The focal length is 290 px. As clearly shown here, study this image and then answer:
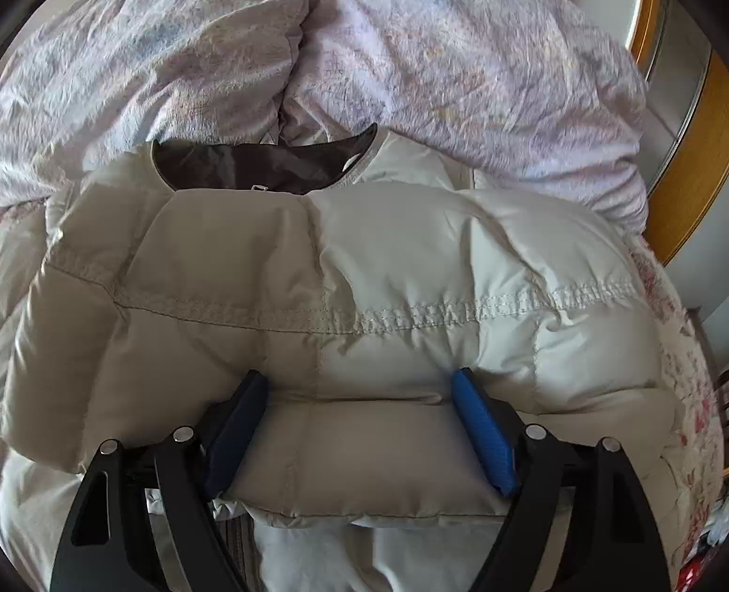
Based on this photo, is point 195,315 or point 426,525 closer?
point 426,525

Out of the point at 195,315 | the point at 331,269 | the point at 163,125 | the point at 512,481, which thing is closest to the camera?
the point at 512,481

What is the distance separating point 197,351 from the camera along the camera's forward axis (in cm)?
9.4

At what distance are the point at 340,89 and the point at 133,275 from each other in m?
0.237

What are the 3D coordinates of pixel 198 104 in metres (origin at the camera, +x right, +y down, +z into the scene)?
(-0.142, -0.166, 0.179)

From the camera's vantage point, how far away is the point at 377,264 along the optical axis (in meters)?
0.123

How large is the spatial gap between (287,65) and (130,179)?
0.173 metres

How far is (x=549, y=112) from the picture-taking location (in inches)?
8.41

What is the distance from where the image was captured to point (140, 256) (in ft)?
0.304

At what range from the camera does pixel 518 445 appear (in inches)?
2.66

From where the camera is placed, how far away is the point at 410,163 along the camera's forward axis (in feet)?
0.671

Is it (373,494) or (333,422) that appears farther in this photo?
(333,422)

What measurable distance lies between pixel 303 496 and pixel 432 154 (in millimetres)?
241

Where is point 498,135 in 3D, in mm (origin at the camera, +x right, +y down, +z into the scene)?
(138, -164, 242)

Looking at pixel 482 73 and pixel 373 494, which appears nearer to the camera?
pixel 373 494

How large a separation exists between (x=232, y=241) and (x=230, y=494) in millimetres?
97

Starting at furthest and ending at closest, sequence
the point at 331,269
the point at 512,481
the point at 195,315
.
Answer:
the point at 331,269
the point at 195,315
the point at 512,481

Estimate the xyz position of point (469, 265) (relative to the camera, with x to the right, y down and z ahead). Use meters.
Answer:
(0.047, -0.014, 0.123)

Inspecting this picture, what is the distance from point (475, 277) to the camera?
0.397ft

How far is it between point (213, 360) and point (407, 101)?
25.7cm

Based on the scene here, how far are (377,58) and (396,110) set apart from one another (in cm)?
5.7

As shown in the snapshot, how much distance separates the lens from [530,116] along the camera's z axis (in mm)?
221

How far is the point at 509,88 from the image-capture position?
8.01 inches
